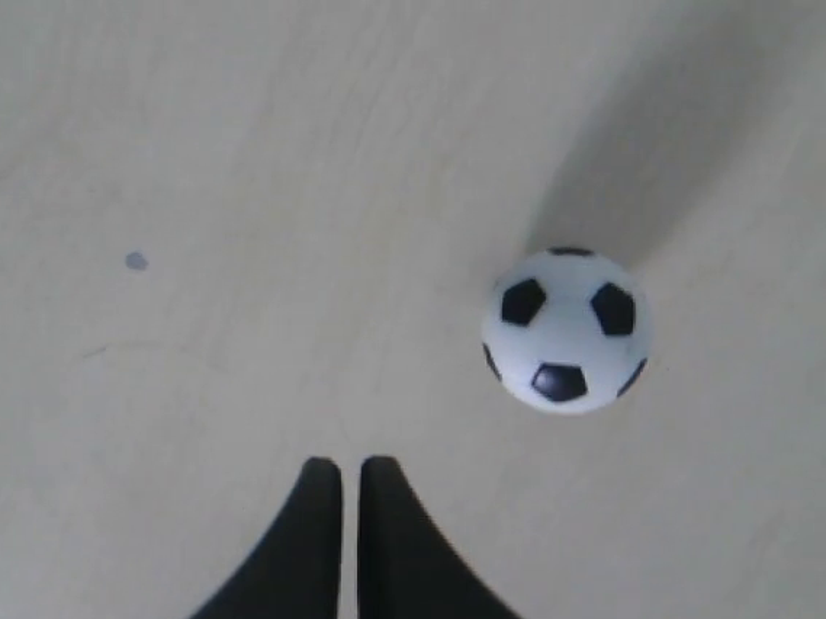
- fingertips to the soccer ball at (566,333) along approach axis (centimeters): 3.0
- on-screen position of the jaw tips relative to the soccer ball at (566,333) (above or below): below
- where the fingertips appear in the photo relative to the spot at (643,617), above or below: above
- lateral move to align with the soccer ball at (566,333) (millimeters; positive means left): -42
